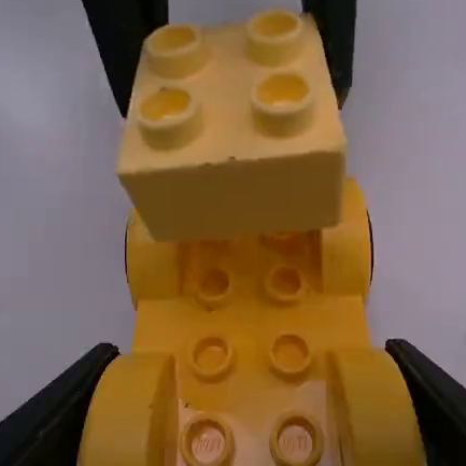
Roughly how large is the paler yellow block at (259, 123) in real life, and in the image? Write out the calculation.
Physical size ≈ 3.2 cm
Edge pixels: (122, 137), (338, 116)
Apparent size = √((338 - 122)² + (137 - 116)²) = 217 px
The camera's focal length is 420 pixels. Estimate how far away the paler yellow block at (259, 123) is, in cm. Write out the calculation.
Distance = focal length · physical size / apparent size = 420 · 3.2 / 217 = 6.2 cm
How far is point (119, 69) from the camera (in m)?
0.077
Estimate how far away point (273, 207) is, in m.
0.068
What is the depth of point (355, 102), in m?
0.174
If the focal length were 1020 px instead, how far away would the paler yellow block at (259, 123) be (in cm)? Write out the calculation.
Distance = focal length · physical size / apparent size = 1020 · 3.2 / 217 = 15.0 cm
